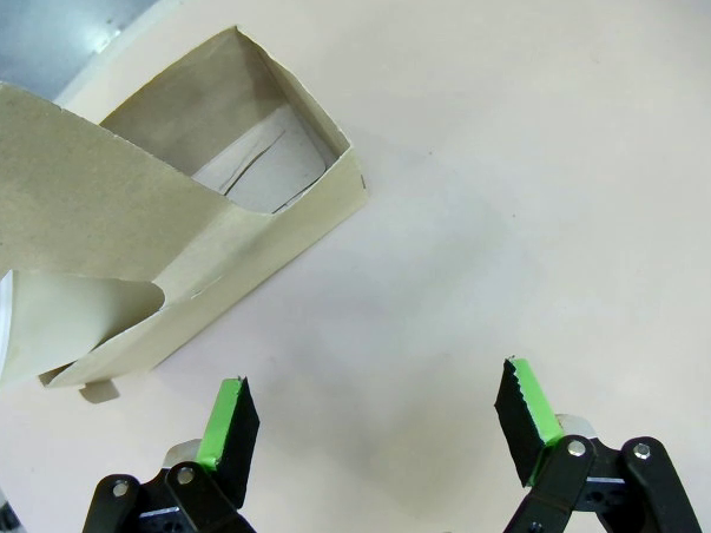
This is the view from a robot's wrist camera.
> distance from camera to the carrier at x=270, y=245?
198 millimeters
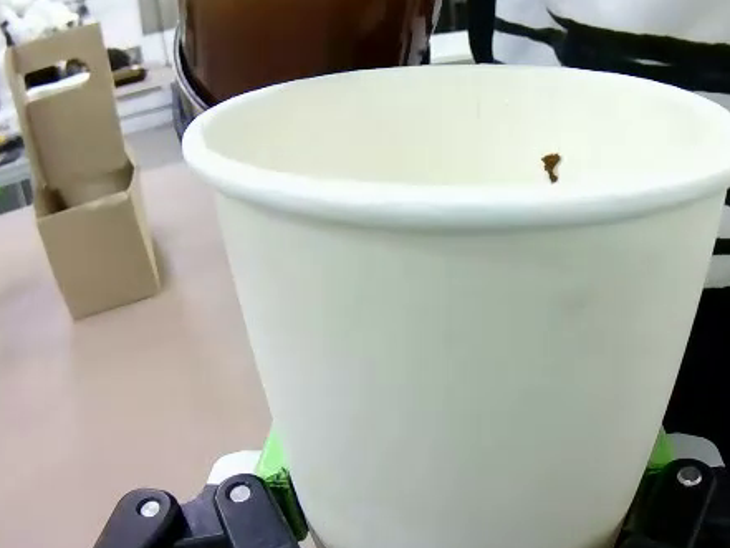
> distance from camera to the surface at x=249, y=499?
98 millimeters
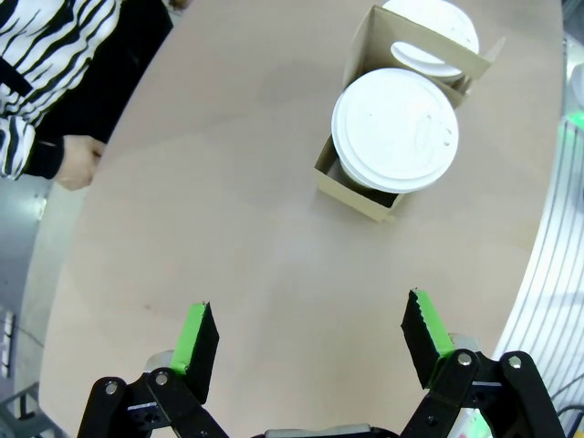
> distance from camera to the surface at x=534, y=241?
347 millimeters
